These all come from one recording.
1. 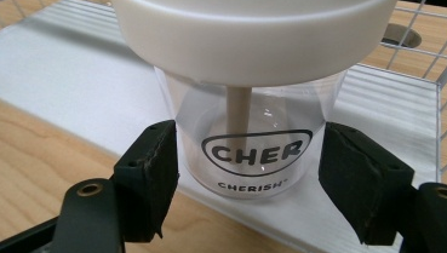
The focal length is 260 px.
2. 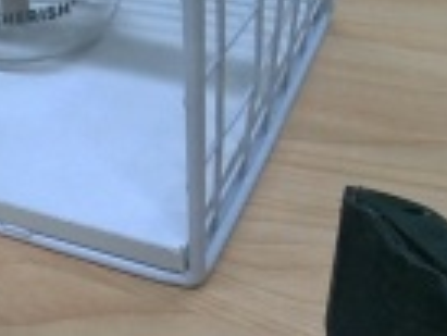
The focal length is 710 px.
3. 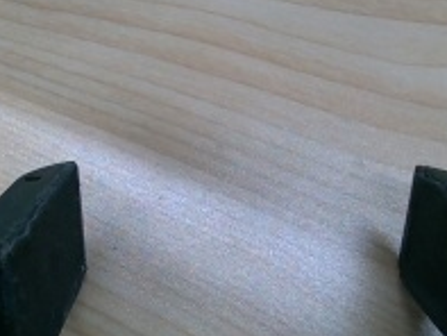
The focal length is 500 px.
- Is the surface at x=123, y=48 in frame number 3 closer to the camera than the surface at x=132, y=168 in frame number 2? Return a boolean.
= true
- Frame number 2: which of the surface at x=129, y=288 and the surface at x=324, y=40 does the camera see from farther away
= surface at x=324, y=40
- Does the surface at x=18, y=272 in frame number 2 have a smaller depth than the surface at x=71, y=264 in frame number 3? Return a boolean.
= false
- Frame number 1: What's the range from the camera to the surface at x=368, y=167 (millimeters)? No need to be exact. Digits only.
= 71
